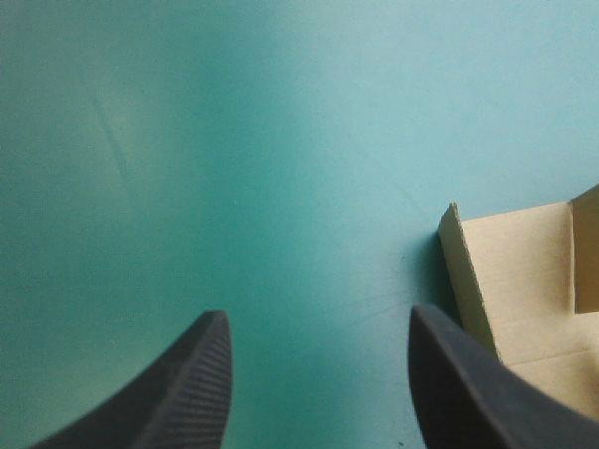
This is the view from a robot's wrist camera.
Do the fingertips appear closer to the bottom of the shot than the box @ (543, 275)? yes
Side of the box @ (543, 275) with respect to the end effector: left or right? right
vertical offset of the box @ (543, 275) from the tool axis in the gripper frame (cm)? down: 10.5cm
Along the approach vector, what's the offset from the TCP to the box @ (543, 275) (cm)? roughly 23.2cm
